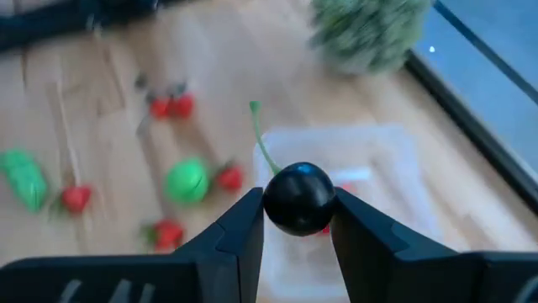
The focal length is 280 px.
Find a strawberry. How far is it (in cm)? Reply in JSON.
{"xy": [76, 194], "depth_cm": 31.3}
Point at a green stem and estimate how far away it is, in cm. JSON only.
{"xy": [255, 103], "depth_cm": 39.5}
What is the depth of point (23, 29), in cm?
41.0
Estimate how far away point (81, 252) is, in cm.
30.8
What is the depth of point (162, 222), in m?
0.305
